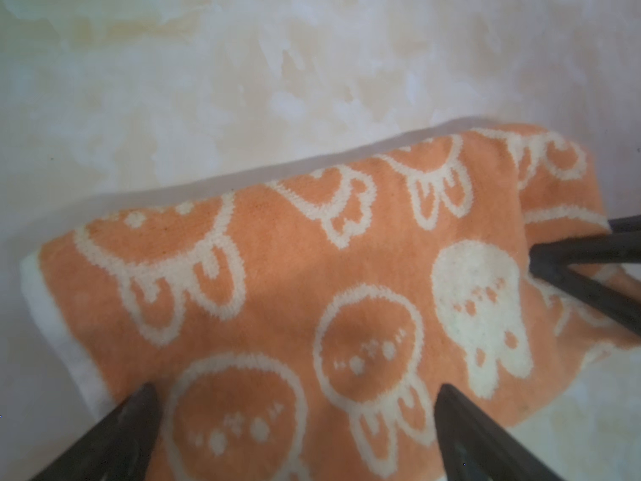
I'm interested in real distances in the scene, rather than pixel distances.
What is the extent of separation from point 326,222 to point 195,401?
0.244 feet

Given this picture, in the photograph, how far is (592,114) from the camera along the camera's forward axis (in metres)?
0.227

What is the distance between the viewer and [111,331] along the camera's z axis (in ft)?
0.271

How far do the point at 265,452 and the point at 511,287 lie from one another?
0.132 meters

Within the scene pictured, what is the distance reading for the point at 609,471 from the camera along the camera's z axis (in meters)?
0.188

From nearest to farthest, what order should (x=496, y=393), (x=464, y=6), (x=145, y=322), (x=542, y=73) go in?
(x=145, y=322), (x=496, y=393), (x=464, y=6), (x=542, y=73)

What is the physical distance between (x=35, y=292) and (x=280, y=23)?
145 millimetres

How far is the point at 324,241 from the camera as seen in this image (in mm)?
111

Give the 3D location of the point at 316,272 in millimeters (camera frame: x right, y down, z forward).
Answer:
(-2, 11, 110)

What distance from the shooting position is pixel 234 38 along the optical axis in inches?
5.07

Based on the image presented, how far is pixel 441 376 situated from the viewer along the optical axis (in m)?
0.129

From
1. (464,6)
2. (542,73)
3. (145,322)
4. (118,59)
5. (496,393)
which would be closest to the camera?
(145,322)

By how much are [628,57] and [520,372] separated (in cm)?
27.5

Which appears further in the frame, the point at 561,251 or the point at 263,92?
the point at 561,251

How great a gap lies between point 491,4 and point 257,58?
173mm

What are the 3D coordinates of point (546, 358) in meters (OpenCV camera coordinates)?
(0.111, 0.055, 0.152)

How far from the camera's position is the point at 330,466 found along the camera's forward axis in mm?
106

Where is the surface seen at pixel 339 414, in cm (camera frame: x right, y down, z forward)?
(0.7, 6.2, 11.0)

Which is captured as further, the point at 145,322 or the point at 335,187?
the point at 335,187

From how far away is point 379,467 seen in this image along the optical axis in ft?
0.369

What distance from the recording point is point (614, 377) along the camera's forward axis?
0.658 ft

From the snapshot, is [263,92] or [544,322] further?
[544,322]

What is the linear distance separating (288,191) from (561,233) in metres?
0.142
